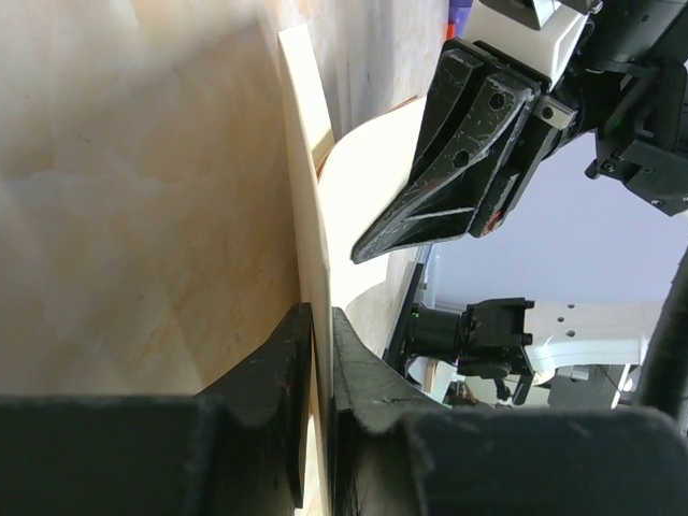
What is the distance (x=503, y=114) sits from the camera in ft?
0.767

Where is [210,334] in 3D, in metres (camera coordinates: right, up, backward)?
(-0.046, -0.027, -0.157)

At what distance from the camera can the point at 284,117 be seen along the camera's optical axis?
0.614 ft

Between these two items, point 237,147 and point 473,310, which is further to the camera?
point 473,310

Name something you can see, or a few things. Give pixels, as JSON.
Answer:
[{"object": "envelope", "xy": [309, 183]}]

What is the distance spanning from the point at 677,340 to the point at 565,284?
85.2 cm

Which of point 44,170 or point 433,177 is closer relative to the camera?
point 44,170

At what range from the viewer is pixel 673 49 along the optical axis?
27.2 cm

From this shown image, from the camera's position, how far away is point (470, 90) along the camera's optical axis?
0.819 ft

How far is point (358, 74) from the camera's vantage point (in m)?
0.276

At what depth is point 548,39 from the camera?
22.9 centimetres

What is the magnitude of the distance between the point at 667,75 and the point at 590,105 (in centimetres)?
4.0

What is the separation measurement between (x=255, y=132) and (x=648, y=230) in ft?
2.554

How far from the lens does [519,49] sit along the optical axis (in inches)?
9.45

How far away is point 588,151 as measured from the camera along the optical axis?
710 millimetres

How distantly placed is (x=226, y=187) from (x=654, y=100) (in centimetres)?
27.1

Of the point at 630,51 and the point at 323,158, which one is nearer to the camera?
the point at 323,158

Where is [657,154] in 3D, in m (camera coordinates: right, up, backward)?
(0.190, 0.063, -0.292)
